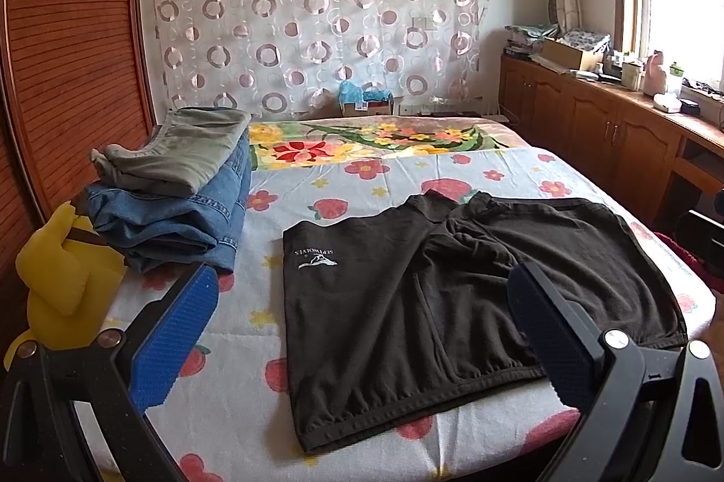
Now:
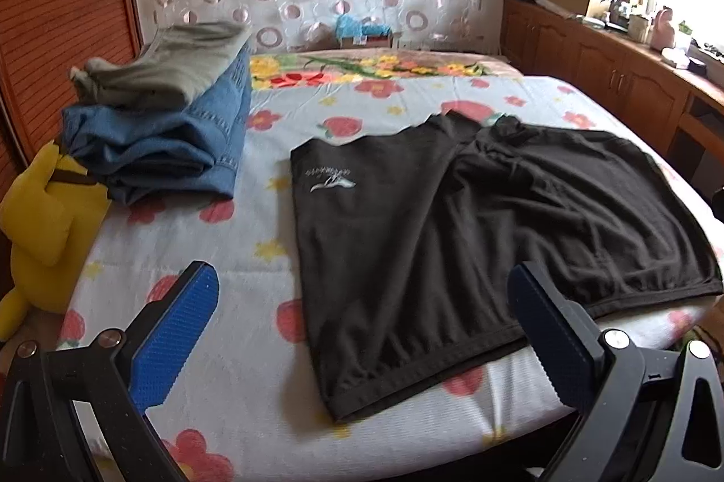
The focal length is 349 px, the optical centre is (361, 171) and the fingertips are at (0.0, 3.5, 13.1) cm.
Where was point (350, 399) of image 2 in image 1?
[318, 435]
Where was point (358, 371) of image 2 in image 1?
[326, 416]
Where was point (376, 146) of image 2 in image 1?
[358, 228]
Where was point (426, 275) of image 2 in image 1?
[389, 341]
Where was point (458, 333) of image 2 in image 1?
[412, 389]
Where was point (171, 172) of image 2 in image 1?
[180, 249]
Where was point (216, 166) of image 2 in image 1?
[218, 245]
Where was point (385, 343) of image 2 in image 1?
[351, 395]
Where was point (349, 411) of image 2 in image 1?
[316, 444]
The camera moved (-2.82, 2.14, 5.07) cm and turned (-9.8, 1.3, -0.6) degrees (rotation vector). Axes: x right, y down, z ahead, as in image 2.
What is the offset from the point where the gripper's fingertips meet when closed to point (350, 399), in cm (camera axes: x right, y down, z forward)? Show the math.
In image 1: (318, 435)
Lens distortion: too large to triangulate
Depth ≈ 15.3 cm
Right of the camera ≈ -0.6 cm
Down from the camera ≈ 11.8 cm
From the fingertips = (right, down, depth) − fingertips = (-0.6, 11.8, 15.3) − (0.0, 3.5, 13.1) = (-0.6, 8.3, 2.2) cm
Would closing now pinch that exact spot? no
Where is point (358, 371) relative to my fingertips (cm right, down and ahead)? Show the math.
In image 1: (326, 416)
Lens distortion: too large to triangulate
Depth ≈ 16.8 cm
Right of the camera ≈ -0.2 cm
Down from the camera ≈ 10.9 cm
From the fingertips = (right, down, depth) − fingertips = (-0.2, 10.9, 16.8) − (0.0, 3.5, 13.1) = (-0.2, 7.4, 3.7) cm
Would closing now pinch that exact spot? no
